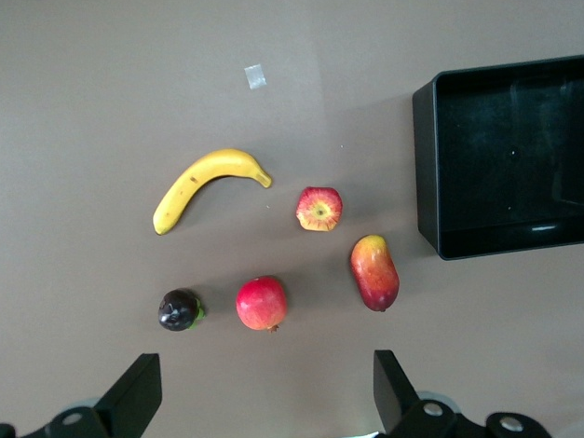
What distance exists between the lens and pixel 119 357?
61.1 centimetres

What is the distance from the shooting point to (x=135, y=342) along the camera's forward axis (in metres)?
0.606

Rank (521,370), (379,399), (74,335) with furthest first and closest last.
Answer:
1. (521,370)
2. (74,335)
3. (379,399)

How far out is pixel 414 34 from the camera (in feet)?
1.678

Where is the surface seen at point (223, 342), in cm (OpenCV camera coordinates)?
(-11.7, 21.0, 61.0)

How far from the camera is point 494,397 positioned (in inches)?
25.58

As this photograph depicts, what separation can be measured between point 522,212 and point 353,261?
0.943ft

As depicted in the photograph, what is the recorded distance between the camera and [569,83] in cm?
53.1

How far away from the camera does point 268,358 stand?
0.620 metres

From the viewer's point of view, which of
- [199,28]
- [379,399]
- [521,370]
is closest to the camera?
[379,399]

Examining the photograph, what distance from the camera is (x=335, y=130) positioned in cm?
53.7

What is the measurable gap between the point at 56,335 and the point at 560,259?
0.853m

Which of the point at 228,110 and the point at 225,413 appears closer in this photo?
the point at 228,110

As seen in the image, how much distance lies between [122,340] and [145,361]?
0.541 metres

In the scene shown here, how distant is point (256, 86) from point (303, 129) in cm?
9.0

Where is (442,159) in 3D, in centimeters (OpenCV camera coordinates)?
(23.1, -9.1, 55.2)

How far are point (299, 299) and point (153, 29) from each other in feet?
1.498

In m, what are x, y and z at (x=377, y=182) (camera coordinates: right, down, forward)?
(0.132, -0.057, 0.557)

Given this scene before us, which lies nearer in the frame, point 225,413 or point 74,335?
point 74,335

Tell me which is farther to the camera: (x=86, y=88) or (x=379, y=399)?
(x=86, y=88)

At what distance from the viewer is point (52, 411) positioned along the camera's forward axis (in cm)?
63.1

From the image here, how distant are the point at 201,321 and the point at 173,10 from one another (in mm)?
471

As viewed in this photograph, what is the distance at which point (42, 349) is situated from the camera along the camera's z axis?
60.4cm
